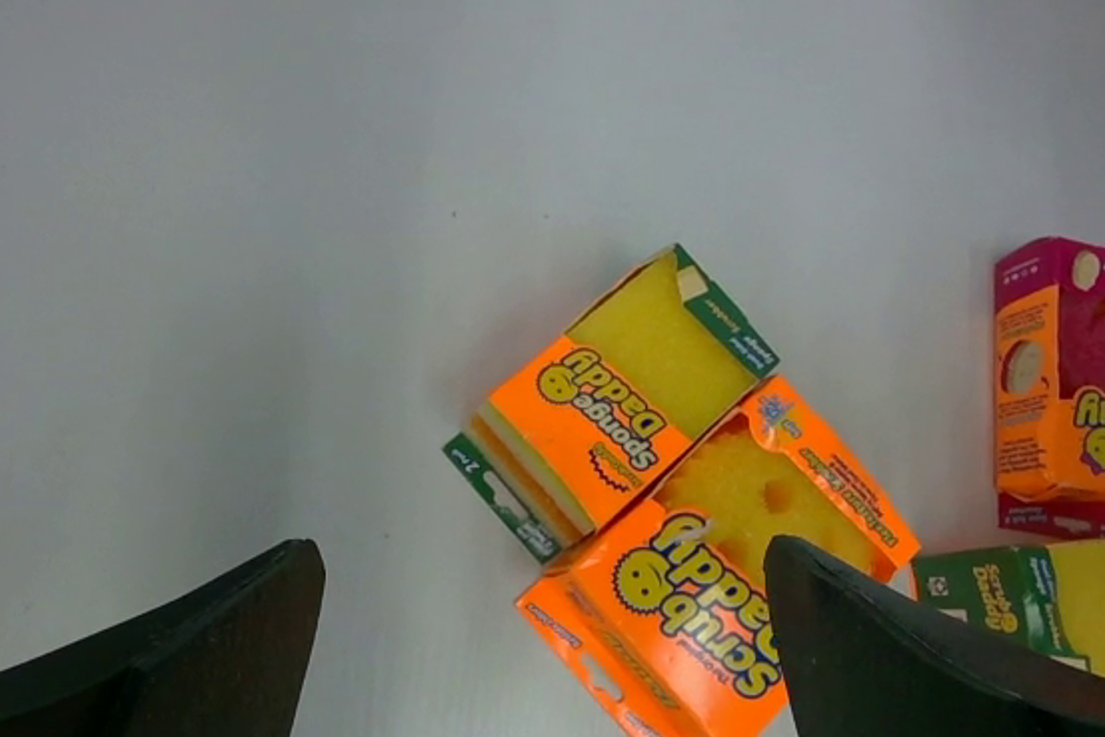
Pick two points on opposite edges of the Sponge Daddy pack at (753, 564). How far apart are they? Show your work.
Real size: about 15.5 cm
Edges: (599, 699), (862, 469)
Size in pixels = sqrt((862 - 599)^2 + (699 - 469)^2) = 349 px
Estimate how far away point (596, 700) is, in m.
0.344
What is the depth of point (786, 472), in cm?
34.2
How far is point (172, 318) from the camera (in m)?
0.328
